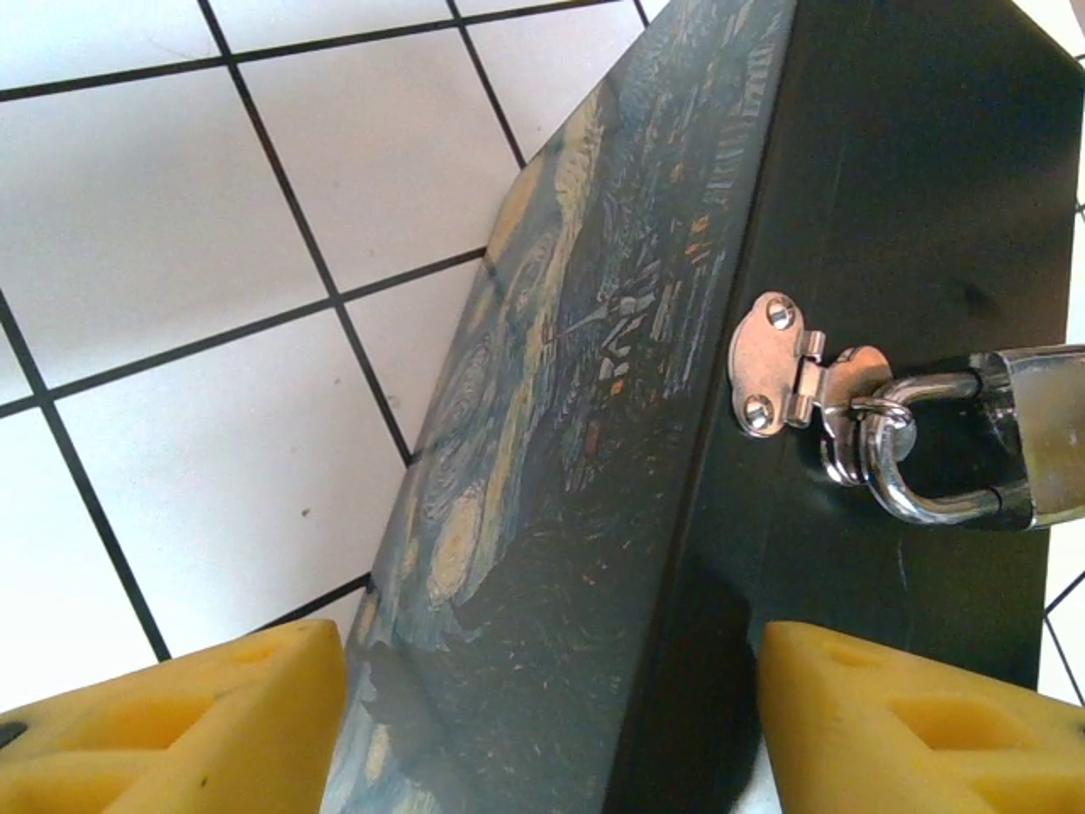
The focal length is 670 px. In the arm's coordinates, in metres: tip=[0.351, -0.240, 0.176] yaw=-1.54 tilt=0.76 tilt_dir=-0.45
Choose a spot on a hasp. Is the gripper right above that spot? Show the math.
Hasp: at (772, 365)
Where the gripper would land: (404, 603)
Error right in the image: about 0.029 m
Error up in the image: about 0.041 m
Image right, in the arm's axes = (cos(yaw), sin(yaw)) = (cos(-1.54), sin(-1.54)) = (0.031, -1.000)
Image up, in the arm's axes = (-sin(yaw), cos(yaw)) = (1.000, 0.031)
Move = error right * image right + error up * image up = 0.029 * (0.031, -1.000) + 0.041 * (1.000, 0.031) = (0.042, -0.028) m
New position = tip + move = (0.351, -0.240) + (0.042, -0.028) = (0.393, -0.268) m
Distance to move = sqrt(0.042^2 + (-0.028)^2) = 0.050 m
Lined up (within 0.02 m)? 0.050 >= 0.02, so no
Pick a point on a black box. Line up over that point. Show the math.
Black box: at (560, 389)
Where the gripper would land: (404, 603)
Error right in the image: about 0.020 m
Error up in the image: about 0.048 m
Image right, in the arm's axes = (cos(yaw), sin(yaw)) = (cos(-1.54), sin(-1.54)) = (0.031, -1.000)
Image up, in the arm's axes = (-sin(yaw), cos(yaw)) = (1.000, 0.031)
Move = error right * image right + error up * image up = 0.020 * (0.031, -1.000) + 0.048 * (1.000, 0.031) = (0.049, -0.019) m
New position = tip + move = (0.351, -0.240) + (0.049, -0.019) = (0.400, -0.259) m
Distance to move = sqrt(0.049^2 + (-0.019)^2) = 0.053 m
Lined up to begin with (within 0.02 m)? 0.053 >= 0.02, so no
